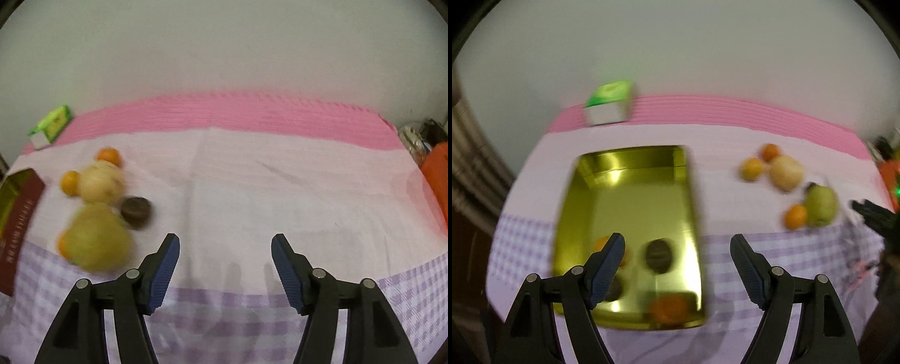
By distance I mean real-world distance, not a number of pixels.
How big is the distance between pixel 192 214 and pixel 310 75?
1.268ft

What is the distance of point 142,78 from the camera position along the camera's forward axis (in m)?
0.354

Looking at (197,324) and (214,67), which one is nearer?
(197,324)

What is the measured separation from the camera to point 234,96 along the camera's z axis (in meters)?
0.380

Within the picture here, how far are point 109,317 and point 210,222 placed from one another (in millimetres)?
146

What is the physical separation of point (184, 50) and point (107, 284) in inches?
16.23

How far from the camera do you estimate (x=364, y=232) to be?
0.554 ft

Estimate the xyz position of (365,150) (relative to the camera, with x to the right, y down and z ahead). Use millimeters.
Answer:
(271, -63, 273)

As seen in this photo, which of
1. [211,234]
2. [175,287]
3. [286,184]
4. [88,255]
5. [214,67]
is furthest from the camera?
[214,67]

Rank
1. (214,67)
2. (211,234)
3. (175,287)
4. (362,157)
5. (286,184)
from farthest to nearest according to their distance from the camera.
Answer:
(214,67) → (362,157) → (286,184) → (211,234) → (175,287)

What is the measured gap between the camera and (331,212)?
0.625 ft

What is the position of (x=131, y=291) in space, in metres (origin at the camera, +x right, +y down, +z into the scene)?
(-0.039, 0.045, 0.059)

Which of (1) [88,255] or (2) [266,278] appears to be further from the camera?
(2) [266,278]

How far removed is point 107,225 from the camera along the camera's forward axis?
0.127 meters

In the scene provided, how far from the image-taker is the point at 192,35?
28.7 centimetres

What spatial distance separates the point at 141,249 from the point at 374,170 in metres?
0.363

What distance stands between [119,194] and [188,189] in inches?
3.47

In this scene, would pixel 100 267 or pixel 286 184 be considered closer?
pixel 100 267

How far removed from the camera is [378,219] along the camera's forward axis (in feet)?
0.584

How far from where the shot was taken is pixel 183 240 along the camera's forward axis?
172 millimetres

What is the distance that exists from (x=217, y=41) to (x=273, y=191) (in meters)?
0.322

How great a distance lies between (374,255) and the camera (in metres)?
0.148

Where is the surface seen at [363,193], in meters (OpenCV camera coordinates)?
(0.198, 0.015, 0.206)
